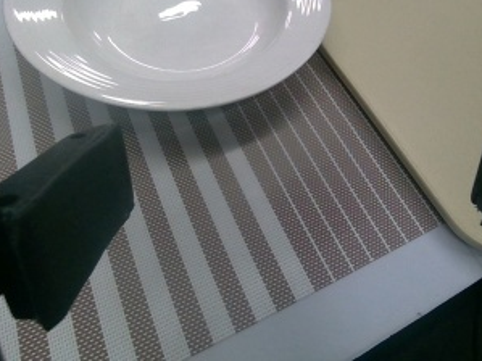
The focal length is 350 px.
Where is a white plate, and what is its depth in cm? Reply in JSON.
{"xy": [153, 42], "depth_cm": 25.0}
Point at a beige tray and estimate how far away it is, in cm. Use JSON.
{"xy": [465, 50], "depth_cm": 28.0}
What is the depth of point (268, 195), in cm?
20.8
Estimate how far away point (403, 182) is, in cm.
22.2
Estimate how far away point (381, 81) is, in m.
0.254
